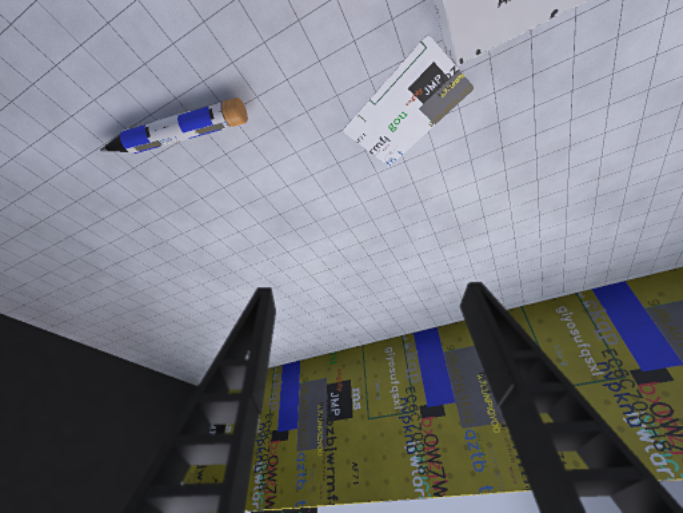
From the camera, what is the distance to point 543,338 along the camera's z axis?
0.487m

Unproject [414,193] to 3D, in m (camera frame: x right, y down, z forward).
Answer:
(0.069, -0.060, 0.314)

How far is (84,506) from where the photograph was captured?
46.7cm

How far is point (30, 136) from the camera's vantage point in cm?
25.6

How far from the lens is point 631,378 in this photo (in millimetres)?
417

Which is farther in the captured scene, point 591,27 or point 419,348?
point 419,348

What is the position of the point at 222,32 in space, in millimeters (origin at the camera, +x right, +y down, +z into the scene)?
(-75, -140, 208)

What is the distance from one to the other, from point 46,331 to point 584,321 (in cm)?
78.7

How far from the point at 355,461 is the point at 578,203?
46.2cm

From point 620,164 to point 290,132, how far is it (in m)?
0.295

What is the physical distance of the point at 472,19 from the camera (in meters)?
0.178

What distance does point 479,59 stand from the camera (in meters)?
0.225

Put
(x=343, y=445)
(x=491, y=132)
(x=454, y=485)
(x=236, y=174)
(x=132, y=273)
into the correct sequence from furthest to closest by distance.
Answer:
(x=343, y=445)
(x=454, y=485)
(x=132, y=273)
(x=236, y=174)
(x=491, y=132)

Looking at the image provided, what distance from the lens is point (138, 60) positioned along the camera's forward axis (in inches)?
8.59

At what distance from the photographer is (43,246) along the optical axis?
35.2 cm

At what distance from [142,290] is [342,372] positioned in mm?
356

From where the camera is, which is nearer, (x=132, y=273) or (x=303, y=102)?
(x=303, y=102)
